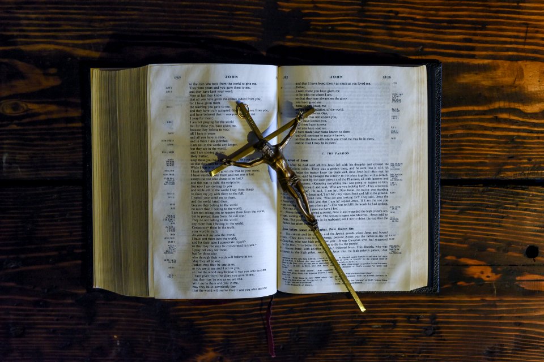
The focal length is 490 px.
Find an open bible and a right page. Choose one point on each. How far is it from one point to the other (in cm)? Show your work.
Open bible: pixel (246, 205), depth ≈ 44.7 cm
Right page: pixel (357, 177), depth ≈ 45.3 cm
Offset across the image ≈ 10.6 cm
Depth offset = 45.3 - 44.7 = 0.6 cm
Distance = sqrt(offset across the image^2 + depth offset^2) = sqrt(10.6^2 + 0.6^2) = 10.6 cm
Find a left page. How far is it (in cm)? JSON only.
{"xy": [199, 202], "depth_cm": 44.6}
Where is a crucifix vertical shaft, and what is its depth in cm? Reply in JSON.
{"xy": [288, 183], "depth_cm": 43.3}
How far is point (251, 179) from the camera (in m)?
0.447
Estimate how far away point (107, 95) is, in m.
0.443
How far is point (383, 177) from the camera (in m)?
0.454
